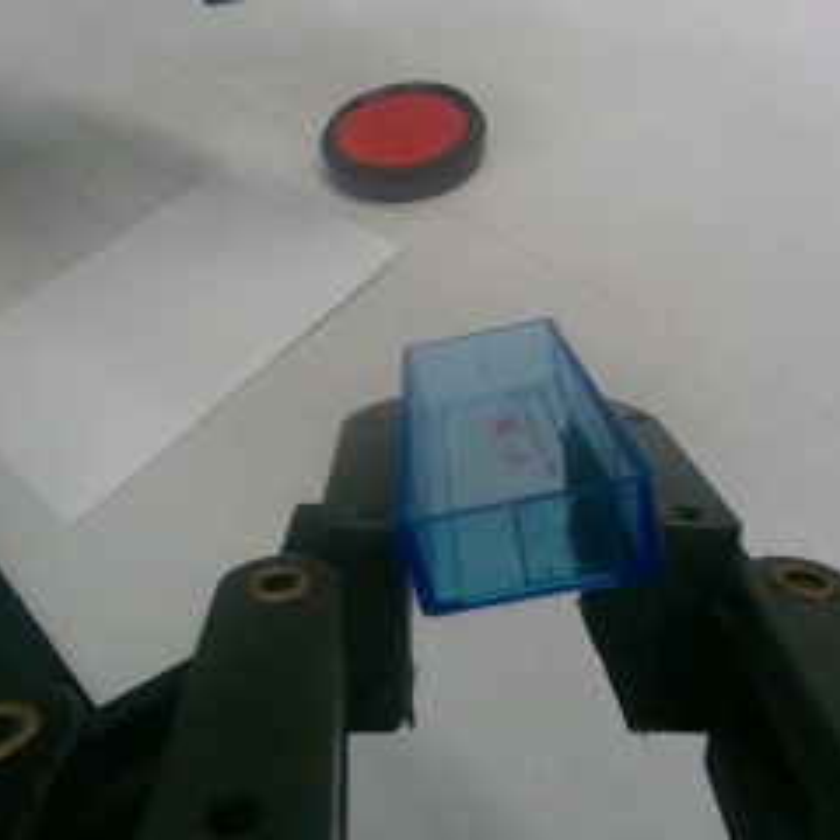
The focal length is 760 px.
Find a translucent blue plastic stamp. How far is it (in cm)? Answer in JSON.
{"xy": [526, 491], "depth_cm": 7.5}
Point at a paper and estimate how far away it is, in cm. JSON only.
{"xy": [103, 365], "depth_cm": 26.9}
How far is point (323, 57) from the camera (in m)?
0.389
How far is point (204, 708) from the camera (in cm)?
5.6
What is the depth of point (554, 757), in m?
0.176
